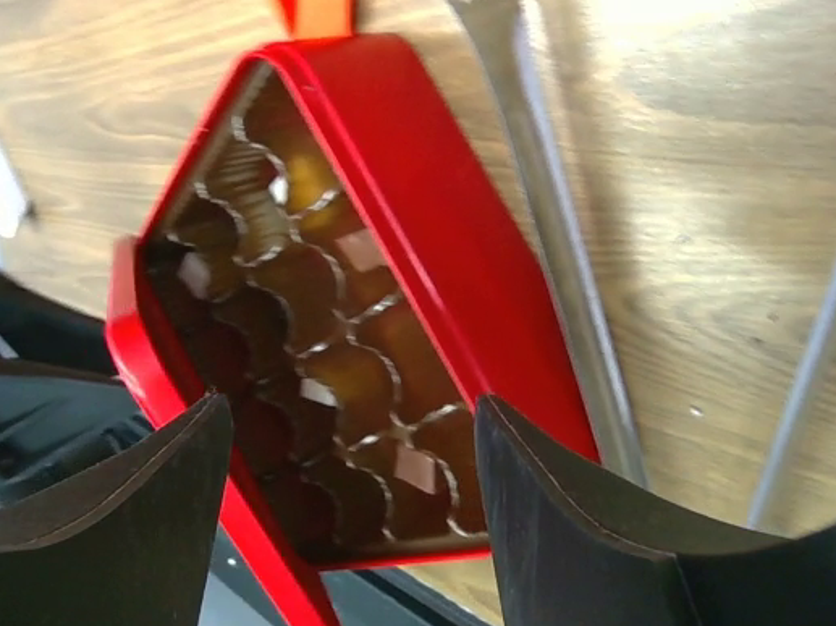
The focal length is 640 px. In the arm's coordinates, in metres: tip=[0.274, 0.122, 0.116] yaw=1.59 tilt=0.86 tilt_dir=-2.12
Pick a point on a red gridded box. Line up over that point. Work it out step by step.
Red gridded box: at (230, 306)
Going straight down, the gripper lands at: (553, 298)
Error right in the image ≈ -0.149 m
Error up in the image ≈ -0.038 m
Image right, in the arm's axes = (cos(yaw), sin(yaw)) = (cos(1.59), sin(1.59)) = (-0.019, 1.000)
Image up, in the arm's axes = (-sin(yaw), cos(yaw)) = (-1.000, -0.019)
Move = error right × image right + error up × image up = -0.149 × (-0.019, 1.000) + (-0.038) × (-1.000, -0.019) = (0.041, -0.148) m
New position = tip + move = (0.274, 0.122) + (0.041, -0.148) = (0.315, -0.026) m
Distance to move = √(0.041² + (-0.148)²) = 0.154 m
Lined up before the move (within 0.02 m)? 0.154 ≥ 0.02, so no
